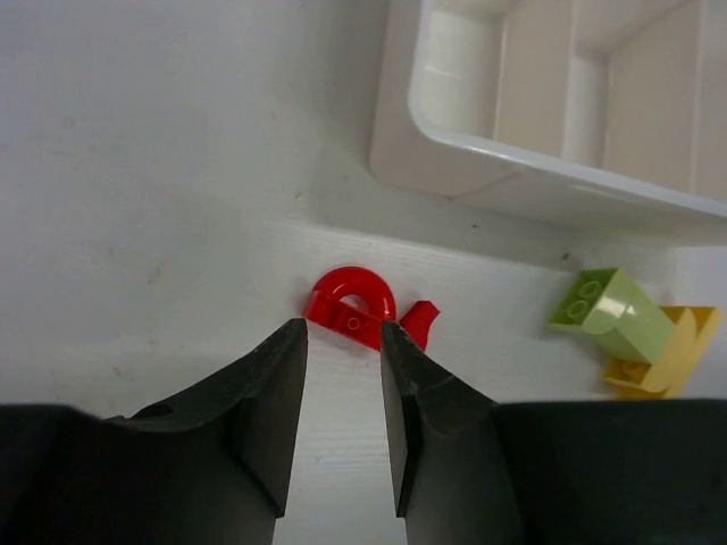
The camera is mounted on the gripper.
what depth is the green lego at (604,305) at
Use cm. 26.1
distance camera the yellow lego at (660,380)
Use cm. 27.2
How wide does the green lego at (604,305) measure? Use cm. 4.7
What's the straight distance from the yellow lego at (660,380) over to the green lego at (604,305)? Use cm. 6.3
